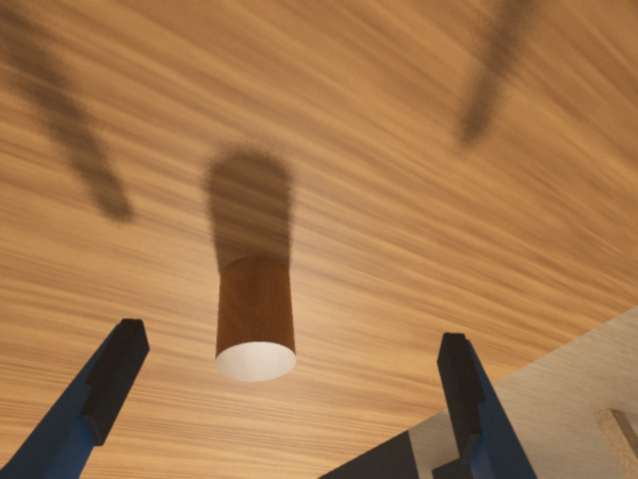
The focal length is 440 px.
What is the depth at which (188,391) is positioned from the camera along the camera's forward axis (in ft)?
0.742

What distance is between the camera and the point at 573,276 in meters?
0.187

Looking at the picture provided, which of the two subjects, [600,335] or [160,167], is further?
[600,335]

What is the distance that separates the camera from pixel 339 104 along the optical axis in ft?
0.380

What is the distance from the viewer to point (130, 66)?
10.3 cm

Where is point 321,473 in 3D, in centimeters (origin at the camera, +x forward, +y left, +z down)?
(35.4, -0.2, 18.7)

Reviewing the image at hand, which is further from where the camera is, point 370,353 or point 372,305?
point 370,353

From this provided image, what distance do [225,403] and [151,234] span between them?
134mm

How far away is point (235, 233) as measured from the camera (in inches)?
5.76

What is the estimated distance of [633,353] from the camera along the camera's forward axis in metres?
1.819

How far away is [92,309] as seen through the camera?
0.552 feet

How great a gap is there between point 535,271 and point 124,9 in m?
0.168

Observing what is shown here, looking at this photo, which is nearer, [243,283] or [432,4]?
[432,4]

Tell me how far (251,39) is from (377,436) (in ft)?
0.913

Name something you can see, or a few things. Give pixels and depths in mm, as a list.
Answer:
- cylinder (254, 320): 138 mm

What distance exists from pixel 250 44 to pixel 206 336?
128 millimetres

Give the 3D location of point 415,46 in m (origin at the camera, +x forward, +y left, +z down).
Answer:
(0.107, -0.023, -0.046)

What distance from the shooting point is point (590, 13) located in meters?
0.105
